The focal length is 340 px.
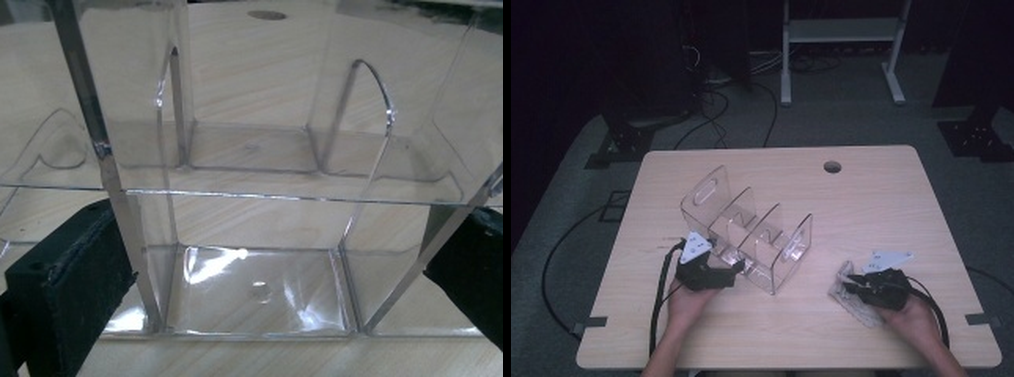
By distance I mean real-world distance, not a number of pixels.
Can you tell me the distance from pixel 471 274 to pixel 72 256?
0.087 m

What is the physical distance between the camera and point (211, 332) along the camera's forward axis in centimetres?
13.3

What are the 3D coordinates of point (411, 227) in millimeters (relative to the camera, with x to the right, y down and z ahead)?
(86, 21, 183)

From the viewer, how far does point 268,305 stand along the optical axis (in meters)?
0.143

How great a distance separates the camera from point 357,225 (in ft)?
0.591

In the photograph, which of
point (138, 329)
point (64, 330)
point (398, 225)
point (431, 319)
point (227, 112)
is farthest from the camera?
point (227, 112)

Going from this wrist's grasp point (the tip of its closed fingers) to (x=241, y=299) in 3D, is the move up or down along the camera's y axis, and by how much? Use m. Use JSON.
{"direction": "down", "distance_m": 0.041}

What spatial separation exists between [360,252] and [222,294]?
7.1 cm

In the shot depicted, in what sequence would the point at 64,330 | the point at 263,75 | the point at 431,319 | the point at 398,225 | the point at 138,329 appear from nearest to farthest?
the point at 64,330 < the point at 138,329 < the point at 431,319 < the point at 398,225 < the point at 263,75

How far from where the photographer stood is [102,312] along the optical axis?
0.250 ft

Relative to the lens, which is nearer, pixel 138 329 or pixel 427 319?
pixel 138 329

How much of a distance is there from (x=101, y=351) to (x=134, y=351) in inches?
0.47

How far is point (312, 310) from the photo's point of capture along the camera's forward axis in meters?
0.143

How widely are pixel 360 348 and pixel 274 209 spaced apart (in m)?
0.078

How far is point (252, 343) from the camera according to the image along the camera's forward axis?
5.17 inches

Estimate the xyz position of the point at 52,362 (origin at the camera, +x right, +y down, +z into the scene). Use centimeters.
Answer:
(-3.6, 3.2, 6.2)

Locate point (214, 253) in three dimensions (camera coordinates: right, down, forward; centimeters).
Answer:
(-1.7, 3.1, 16.0)

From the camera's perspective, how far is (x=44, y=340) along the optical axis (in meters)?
0.060

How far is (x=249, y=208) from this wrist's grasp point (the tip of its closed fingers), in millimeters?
72

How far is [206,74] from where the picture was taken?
29.3 centimetres

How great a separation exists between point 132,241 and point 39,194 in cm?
12.8

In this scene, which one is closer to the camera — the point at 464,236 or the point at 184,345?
the point at 464,236

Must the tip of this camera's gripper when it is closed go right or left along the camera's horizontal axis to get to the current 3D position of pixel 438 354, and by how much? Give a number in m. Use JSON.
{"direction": "right", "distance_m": 0.063}

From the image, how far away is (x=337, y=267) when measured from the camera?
160mm

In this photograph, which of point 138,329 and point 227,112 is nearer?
point 138,329

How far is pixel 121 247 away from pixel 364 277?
113mm

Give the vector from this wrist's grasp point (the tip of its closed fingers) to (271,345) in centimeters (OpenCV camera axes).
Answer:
(-0.3, 5.4, 1.9)
